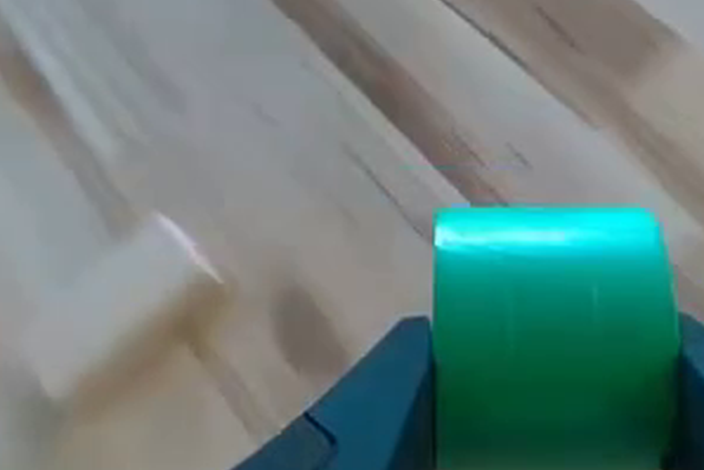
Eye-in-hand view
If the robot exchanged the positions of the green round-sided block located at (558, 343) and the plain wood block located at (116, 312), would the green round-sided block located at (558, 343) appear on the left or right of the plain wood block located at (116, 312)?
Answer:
left
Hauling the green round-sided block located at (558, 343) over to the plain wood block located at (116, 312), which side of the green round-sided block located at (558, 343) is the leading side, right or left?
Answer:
left
